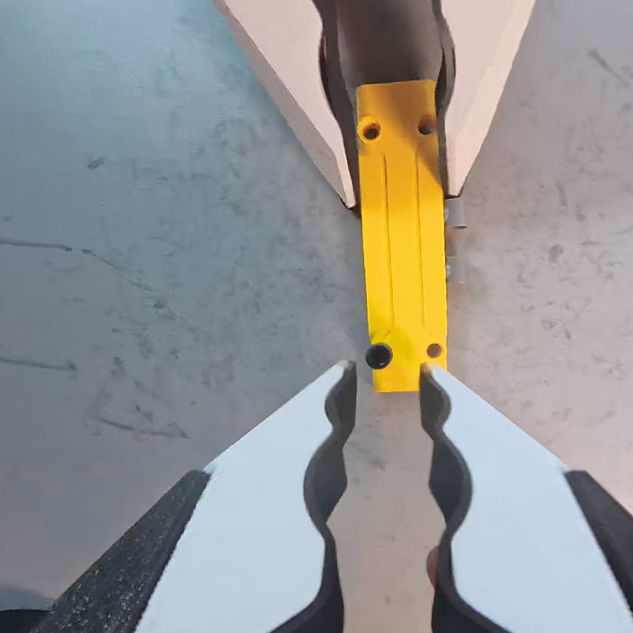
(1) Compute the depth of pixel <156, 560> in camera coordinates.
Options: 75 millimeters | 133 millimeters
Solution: 75 millimeters
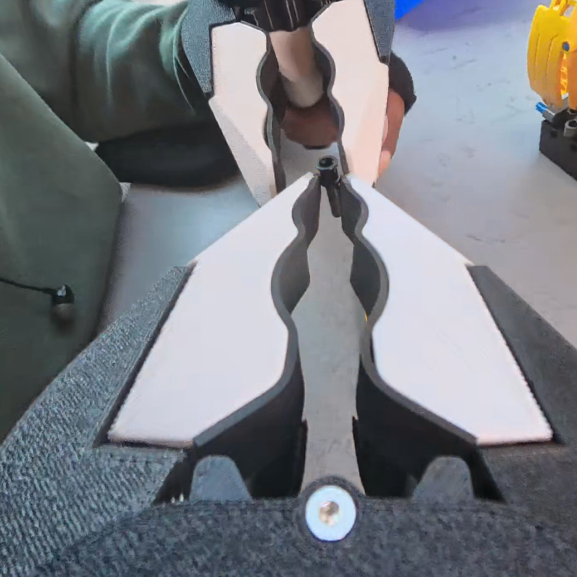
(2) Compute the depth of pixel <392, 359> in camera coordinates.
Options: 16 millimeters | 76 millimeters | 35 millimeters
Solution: 76 millimeters
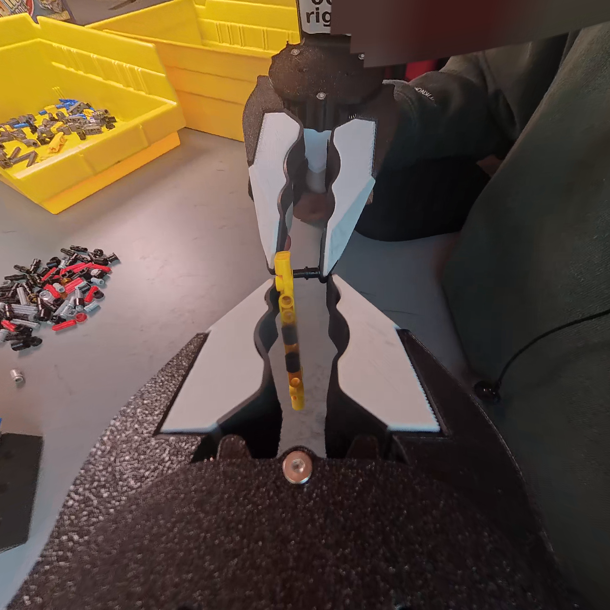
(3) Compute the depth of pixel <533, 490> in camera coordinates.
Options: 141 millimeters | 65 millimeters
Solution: 141 millimeters
